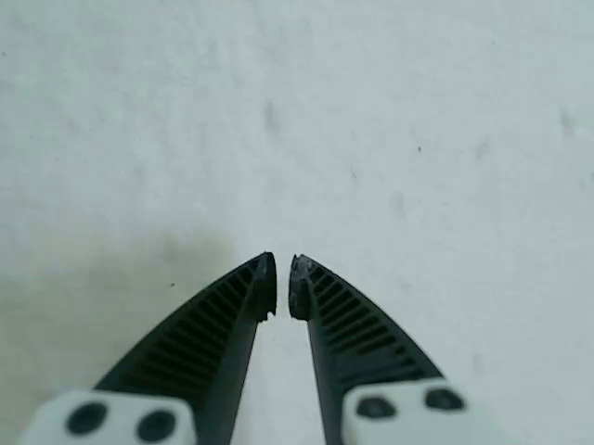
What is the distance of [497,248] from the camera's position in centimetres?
19.3

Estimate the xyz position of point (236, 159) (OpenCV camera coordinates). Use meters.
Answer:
(-0.020, -0.021, 0.155)

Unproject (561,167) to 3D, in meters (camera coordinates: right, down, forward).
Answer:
(0.137, -0.024, 0.214)

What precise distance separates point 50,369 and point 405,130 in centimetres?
15.8

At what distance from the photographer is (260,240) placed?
0.155 meters

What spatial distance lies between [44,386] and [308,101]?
0.133m

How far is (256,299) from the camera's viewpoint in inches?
4.50

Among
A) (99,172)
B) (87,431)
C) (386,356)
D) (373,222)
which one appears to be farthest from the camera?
(373,222)

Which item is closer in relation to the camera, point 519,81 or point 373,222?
point 373,222

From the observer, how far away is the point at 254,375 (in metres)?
0.148

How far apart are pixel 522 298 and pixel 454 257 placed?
0.042m

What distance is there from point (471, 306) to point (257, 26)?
0.482 ft

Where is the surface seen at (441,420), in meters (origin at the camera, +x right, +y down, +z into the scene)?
(0.025, 0.034, 0.071)

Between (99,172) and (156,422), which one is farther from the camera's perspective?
(99,172)

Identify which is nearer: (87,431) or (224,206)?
(87,431)

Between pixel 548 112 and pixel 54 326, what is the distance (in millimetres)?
237

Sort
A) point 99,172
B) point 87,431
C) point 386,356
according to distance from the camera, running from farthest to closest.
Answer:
point 99,172, point 386,356, point 87,431

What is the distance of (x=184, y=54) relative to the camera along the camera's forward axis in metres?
0.153

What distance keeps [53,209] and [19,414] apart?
61 mm

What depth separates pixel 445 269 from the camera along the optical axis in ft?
0.598

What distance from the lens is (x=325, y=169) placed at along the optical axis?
6.61 inches

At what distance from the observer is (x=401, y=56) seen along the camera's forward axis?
187 millimetres

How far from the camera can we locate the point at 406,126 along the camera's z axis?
18.4 centimetres
